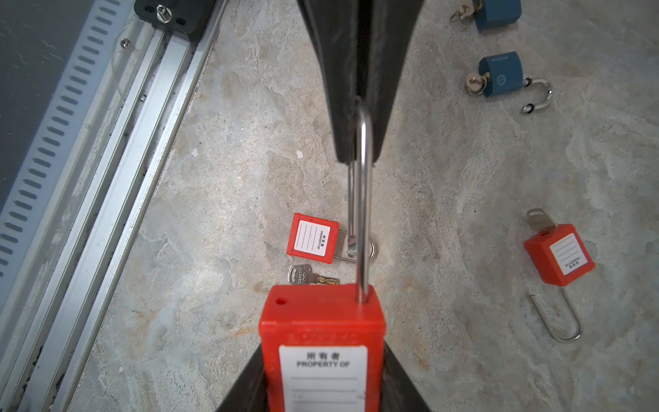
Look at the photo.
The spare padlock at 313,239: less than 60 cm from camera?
Yes
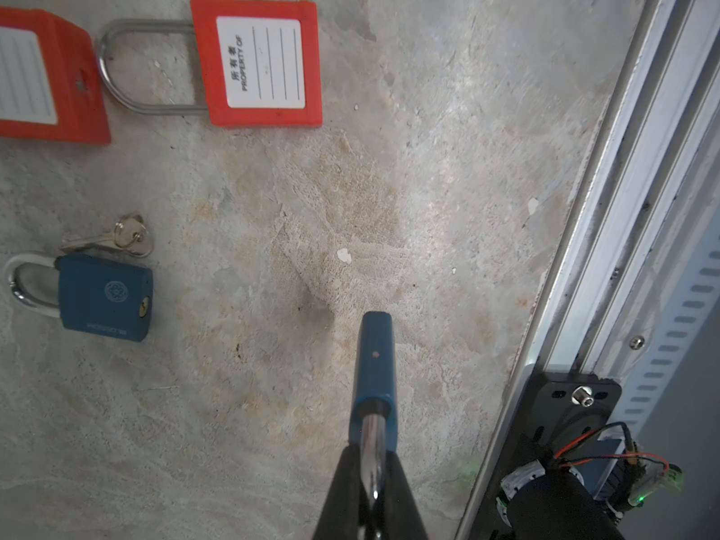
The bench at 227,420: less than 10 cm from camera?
No
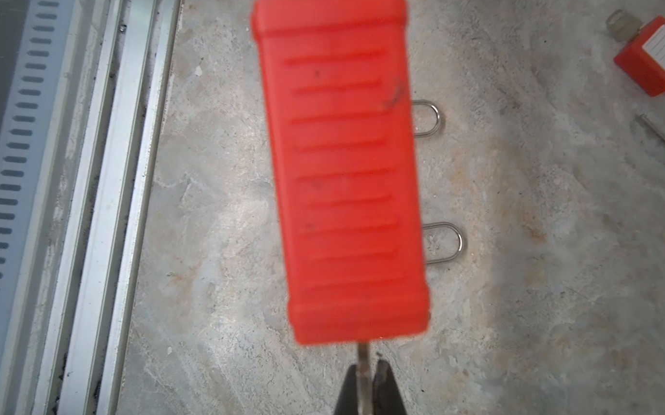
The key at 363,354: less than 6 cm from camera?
No
